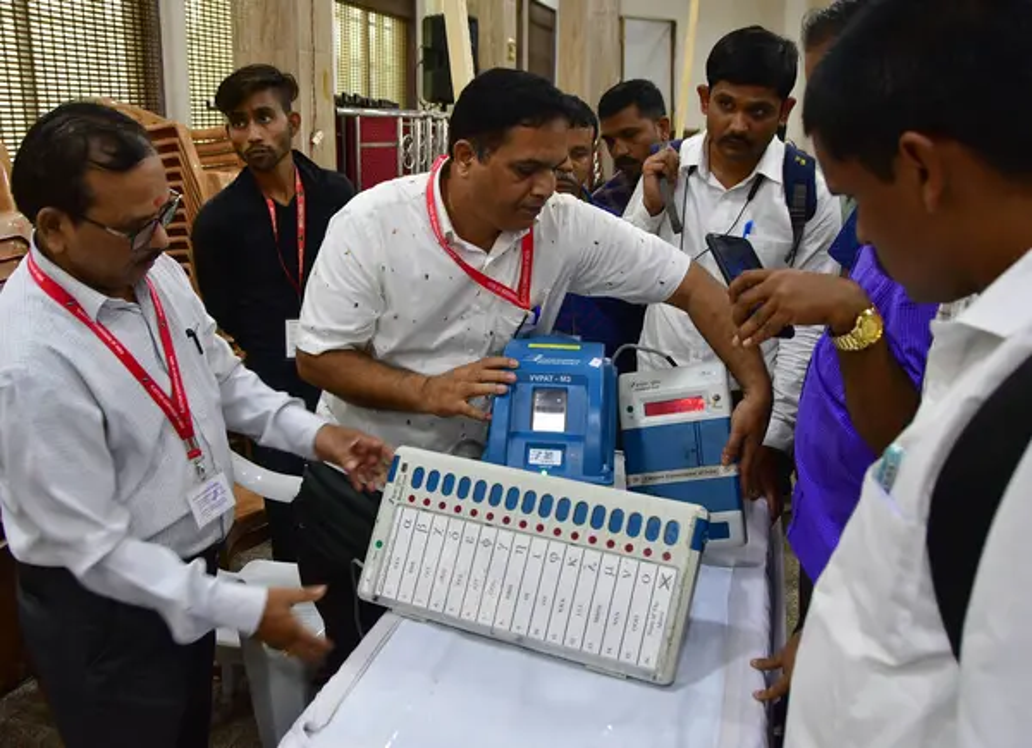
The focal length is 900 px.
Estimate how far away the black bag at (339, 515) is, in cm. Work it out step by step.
Endpoints: (330, 466), (331, 566)
Actual size ≈ 16.8 cm
Size in the image = sqrt((331 - 330)^2 + (566 - 466)^2) = 100 px
Distance from the camera = focal length * actual size / size in the image = 900 * 16.8 / 100 = 151.2 cm
